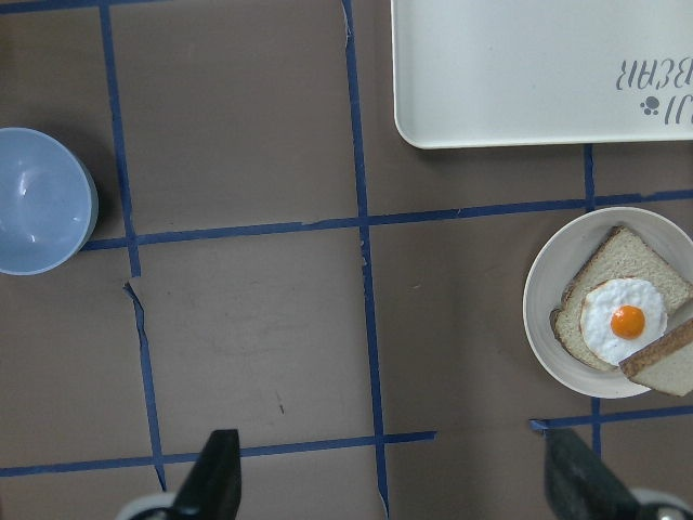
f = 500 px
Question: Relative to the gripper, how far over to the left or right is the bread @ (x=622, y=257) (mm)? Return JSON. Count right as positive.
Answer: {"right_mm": 263}

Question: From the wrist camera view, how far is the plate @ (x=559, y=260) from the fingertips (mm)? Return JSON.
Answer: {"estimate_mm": 422}

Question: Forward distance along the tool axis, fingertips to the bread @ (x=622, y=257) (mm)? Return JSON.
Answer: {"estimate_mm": 359}

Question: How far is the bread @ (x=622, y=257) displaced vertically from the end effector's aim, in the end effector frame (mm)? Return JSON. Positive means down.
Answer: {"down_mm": -22}

